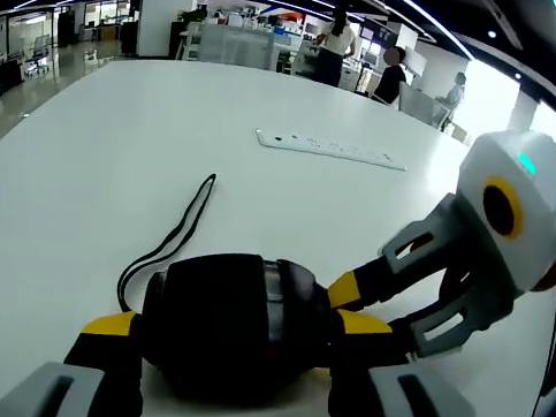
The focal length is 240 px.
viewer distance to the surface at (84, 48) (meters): 3.1
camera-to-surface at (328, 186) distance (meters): 0.3
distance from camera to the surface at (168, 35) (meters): 3.7
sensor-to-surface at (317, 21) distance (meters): 4.8
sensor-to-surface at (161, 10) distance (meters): 3.3
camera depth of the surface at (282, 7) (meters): 4.6
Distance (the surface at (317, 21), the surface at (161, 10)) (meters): 3.7
